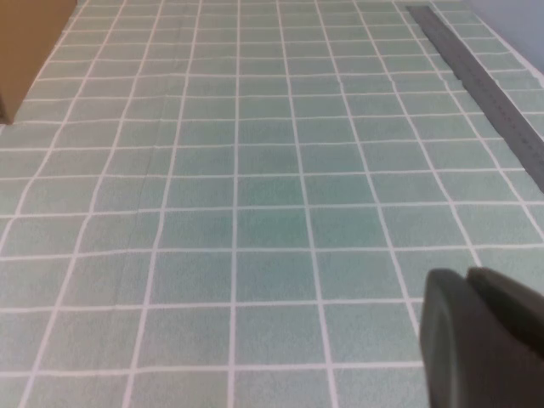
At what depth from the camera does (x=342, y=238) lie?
1.062 ft

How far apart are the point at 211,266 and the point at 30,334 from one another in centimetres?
10.2

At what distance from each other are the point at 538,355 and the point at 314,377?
0.196 metres

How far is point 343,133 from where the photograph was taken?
419mm

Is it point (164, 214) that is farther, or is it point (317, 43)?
point (317, 43)

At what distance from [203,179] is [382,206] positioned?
0.128 meters

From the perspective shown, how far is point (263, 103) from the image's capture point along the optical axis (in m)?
0.459

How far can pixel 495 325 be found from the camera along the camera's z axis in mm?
77

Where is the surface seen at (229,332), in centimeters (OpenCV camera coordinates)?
(-1.9, 6.4, 27.0)

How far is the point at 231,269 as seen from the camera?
0.304 meters

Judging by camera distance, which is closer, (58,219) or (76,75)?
(58,219)

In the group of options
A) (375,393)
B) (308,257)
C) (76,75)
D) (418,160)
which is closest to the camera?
(375,393)

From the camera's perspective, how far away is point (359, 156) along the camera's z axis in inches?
15.48

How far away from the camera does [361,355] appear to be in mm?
258

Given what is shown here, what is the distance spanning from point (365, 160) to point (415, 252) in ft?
0.330

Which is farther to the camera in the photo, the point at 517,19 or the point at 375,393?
the point at 517,19

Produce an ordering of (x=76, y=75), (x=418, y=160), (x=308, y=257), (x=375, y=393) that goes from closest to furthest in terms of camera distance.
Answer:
(x=375, y=393), (x=308, y=257), (x=418, y=160), (x=76, y=75)

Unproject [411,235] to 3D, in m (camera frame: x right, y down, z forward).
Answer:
(0.092, 0.016, 0.324)

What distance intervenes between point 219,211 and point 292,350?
0.119m

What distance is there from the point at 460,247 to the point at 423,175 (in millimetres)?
75

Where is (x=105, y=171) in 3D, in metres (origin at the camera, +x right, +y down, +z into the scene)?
(-0.118, -0.029, 0.383)

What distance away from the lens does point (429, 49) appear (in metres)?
0.540

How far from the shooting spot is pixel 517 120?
0.429 m
